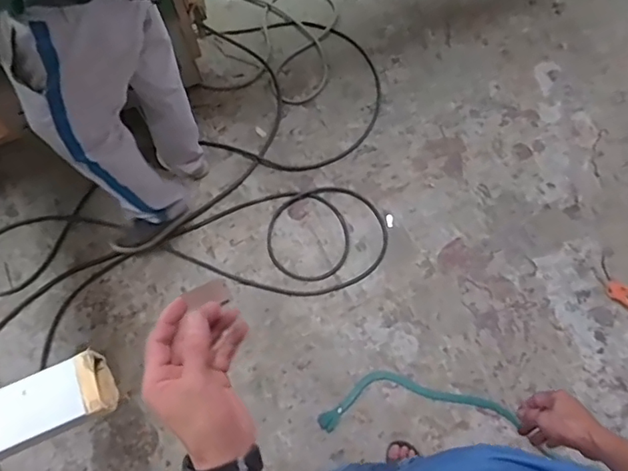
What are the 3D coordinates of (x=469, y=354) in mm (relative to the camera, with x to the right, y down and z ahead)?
(436, 334, 1420)

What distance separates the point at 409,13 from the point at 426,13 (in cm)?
6.2

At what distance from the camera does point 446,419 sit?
4.445 feet

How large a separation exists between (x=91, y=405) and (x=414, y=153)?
129.3cm

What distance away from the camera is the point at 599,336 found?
1.433 m

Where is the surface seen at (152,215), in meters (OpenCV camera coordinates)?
(-0.452, -0.057, 1.422)

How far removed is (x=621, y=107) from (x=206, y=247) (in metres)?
1.454

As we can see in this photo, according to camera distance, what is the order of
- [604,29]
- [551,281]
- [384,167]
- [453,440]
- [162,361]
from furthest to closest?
[604,29]
[384,167]
[551,281]
[453,440]
[162,361]

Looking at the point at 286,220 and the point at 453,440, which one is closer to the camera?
the point at 453,440

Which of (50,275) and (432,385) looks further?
(50,275)

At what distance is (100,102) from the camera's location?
3.570ft

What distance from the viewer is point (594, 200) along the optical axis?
62.08 inches

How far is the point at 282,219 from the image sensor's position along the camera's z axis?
157.8 cm

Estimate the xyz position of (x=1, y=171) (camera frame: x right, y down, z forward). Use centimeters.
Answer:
(-101.8, -20.9, 165.5)

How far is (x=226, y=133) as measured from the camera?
1683 millimetres

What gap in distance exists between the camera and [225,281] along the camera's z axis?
4.959ft

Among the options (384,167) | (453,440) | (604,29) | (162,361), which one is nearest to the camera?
(162,361)

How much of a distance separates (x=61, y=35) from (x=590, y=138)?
1555 millimetres

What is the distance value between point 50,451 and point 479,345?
119.7 cm

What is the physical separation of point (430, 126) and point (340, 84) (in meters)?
0.337

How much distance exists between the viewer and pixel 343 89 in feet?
5.575

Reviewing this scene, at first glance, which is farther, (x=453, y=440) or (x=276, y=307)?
(x=276, y=307)

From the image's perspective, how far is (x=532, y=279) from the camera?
1.489m
